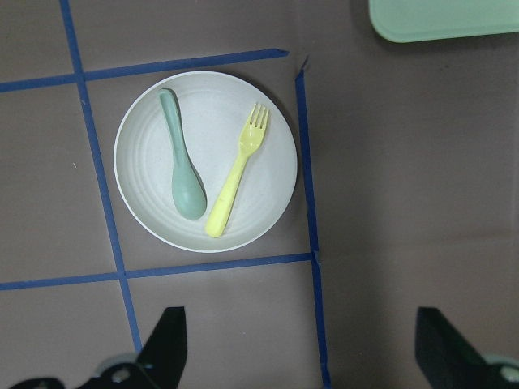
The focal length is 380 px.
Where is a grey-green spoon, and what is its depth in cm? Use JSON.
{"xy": [190, 198], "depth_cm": 43.7}
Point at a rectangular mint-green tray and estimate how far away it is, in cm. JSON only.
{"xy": [402, 20], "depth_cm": 40.3}
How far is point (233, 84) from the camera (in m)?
0.41
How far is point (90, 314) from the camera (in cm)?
49.0
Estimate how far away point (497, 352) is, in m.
0.50
